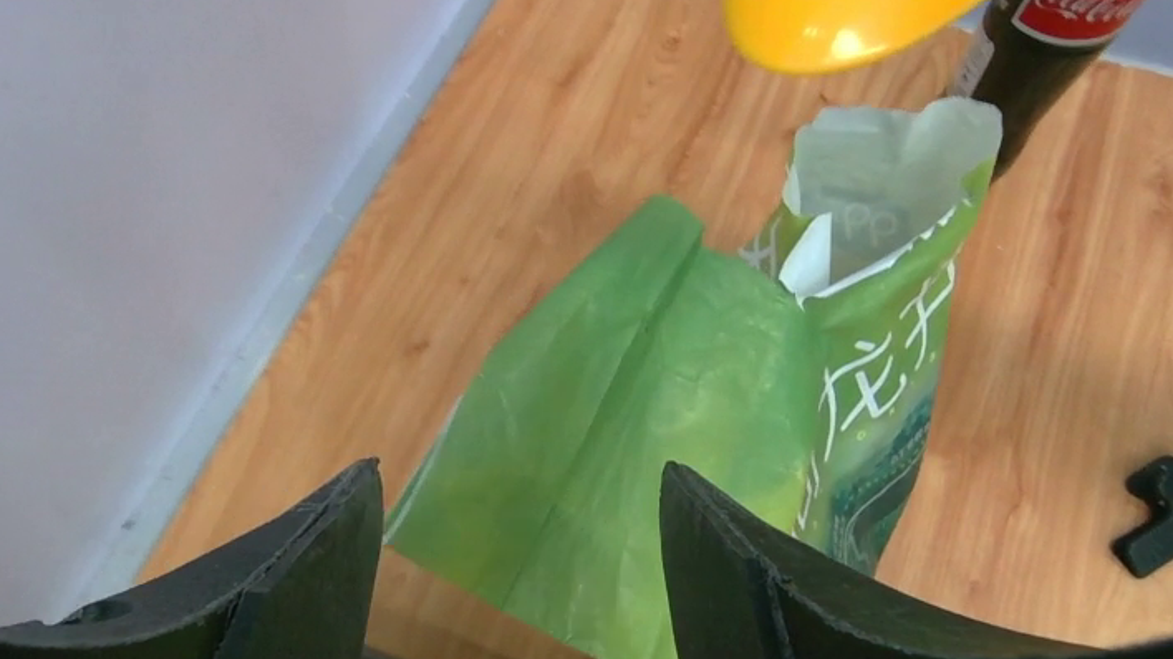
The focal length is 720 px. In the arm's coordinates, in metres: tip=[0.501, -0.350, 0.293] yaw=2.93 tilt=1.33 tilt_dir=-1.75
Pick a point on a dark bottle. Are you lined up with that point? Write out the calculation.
Dark bottle: pixel (1047, 28)
Spot straight below the gripper: (535, 514)
Error right in the picture ~ 0.255 m
Error up in the picture ~ 0.281 m
Picture right, in the arm's axes = (cos(yaw), sin(yaw)) = (cos(2.93), sin(2.93)) = (-0.978, 0.210)
Picture up, in the arm's axes = (-sin(yaw), cos(yaw)) = (-0.210, -0.978)
Move = error right * picture right + error up * picture up = 0.255 * (-0.978, 0.210) + 0.281 * (-0.210, -0.978) = (-0.308, -0.221) m
New position = tip + move = (0.501, -0.350) + (-0.308, -0.221) = (0.193, -0.571) m
Distance to move = sqrt((-0.308)**2 + (-0.221)**2) = 0.379 m
Lined up (within 0.02 m)? 0.379 >= 0.02, so no
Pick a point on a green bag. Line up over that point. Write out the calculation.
Green bag: pixel (734, 365)
Spot straight below the gripper: (535, 514)
Error right in the picture ~ 0.057 m
Error up in the picture ~ 0.049 m
Picture right, in the arm's axes = (cos(yaw), sin(yaw)) = (cos(2.93), sin(2.93)) = (-0.978, 0.210)
Picture up, in the arm's axes = (-sin(yaw), cos(yaw)) = (-0.210, -0.978)
Move = error right * picture right + error up * picture up = 0.057 * (-0.978, 0.210) + 0.049 * (-0.210, -0.978) = (-0.066, -0.036) m
New position = tip + move = (0.501, -0.350) + (-0.066, -0.036) = (0.435, -0.386) m
Distance to move = sqrt((-0.066)**2 + (-0.036)**2) = 0.075 m
Lined up to begin with (within 0.02 m)? 0.075 >= 0.02, so no
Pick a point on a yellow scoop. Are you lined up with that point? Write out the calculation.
Yellow scoop: pixel (809, 30)
Spot straight below the gripper: (535, 514)
Error right in the picture ~ 0.057 m
Error up in the picture ~ 0.062 m
Picture right, in the arm's axes = (cos(yaw), sin(yaw)) = (cos(2.93), sin(2.93)) = (-0.978, 0.210)
Picture up, in the arm's axes = (-sin(yaw), cos(yaw)) = (-0.210, -0.978)
Move = error right * picture right + error up * picture up = 0.057 * (-0.978, 0.210) + 0.062 * (-0.210, -0.978) = (-0.069, -0.049) m
New position = tip + move = (0.501, -0.350) + (-0.069, -0.049) = (0.432, -0.399) m
Distance to move = sqrt((-0.069)**2 + (-0.049)**2) = 0.085 m
Lined up (within 0.02 m)? 0.085 >= 0.02, so no
